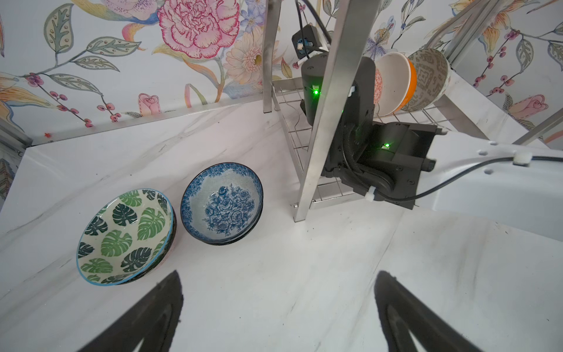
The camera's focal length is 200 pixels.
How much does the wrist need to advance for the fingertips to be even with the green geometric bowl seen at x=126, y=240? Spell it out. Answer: One hundred sixty-one millimetres
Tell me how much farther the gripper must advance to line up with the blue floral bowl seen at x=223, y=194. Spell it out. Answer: Two hundred fifteen millimetres
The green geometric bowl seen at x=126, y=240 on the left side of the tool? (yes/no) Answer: Yes
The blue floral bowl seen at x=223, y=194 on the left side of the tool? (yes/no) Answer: Yes
